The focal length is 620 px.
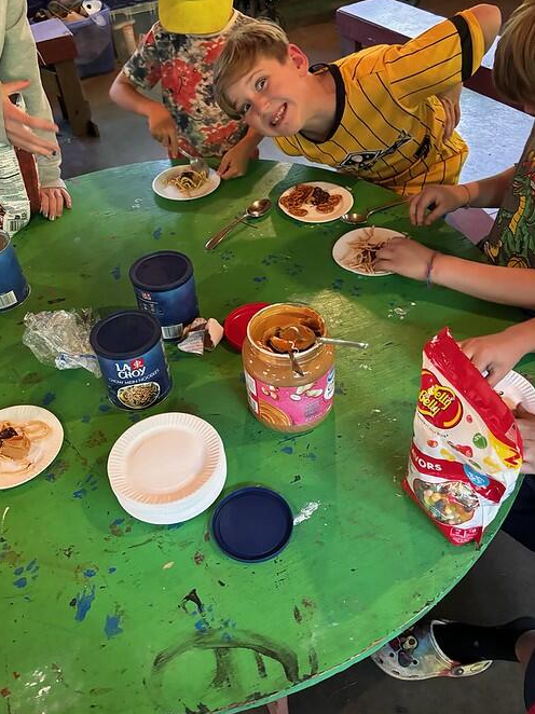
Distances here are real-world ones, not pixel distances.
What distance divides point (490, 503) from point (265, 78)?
110 centimetres

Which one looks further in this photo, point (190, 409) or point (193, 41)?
point (193, 41)

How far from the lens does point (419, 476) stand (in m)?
0.85

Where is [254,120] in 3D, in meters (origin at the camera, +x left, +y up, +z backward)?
(0.03, 0.57, -1.49)

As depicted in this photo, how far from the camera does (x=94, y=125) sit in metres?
3.61

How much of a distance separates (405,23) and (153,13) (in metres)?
2.11

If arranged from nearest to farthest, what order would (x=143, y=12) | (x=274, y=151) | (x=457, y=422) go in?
(x=457, y=422) → (x=274, y=151) → (x=143, y=12)

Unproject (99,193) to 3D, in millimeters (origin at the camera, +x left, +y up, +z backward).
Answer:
(423, 412, -1547)

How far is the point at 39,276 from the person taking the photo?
1298 millimetres

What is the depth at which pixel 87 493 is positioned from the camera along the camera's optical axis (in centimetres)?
91

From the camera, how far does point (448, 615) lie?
155 centimetres

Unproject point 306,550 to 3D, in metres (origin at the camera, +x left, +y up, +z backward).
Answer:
(-0.05, -0.25, -0.83)

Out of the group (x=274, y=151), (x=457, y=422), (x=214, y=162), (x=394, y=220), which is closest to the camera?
(x=457, y=422)

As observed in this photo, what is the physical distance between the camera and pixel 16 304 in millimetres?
1222

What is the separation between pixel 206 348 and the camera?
1.11m

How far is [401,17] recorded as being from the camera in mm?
2928

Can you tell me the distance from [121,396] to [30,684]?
16.2 inches

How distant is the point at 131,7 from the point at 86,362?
12.8ft

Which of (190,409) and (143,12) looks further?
(143,12)

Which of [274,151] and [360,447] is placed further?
[274,151]

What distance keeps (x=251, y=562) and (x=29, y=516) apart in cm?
33

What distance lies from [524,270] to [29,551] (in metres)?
0.94

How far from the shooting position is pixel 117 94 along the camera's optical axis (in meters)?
1.95
